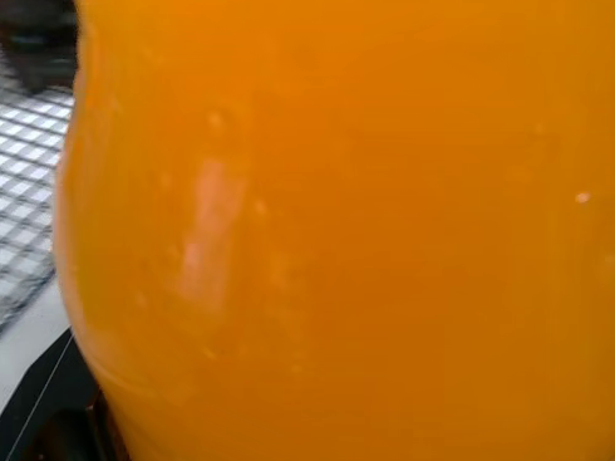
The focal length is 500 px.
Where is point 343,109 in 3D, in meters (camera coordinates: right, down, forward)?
(0.004, -0.012, 0.051)

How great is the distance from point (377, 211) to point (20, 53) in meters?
0.276

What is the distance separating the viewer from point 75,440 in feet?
0.200

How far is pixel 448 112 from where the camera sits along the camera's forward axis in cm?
5.0

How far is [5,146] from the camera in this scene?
0.245 m

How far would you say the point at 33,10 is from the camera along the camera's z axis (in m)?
0.240

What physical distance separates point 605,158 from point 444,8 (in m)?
0.023

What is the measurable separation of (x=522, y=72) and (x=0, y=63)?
34.5 centimetres

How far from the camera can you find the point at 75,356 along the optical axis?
66mm

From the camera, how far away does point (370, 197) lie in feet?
0.164

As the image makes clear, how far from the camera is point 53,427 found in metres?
0.059

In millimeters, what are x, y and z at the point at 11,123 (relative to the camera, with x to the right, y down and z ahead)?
(-161, -58, 259)

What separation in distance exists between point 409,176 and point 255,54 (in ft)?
0.066

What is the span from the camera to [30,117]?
26.4 centimetres

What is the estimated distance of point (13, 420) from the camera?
0.059 metres

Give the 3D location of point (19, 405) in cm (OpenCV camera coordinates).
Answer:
(-3.6, 2.2, 6.0)
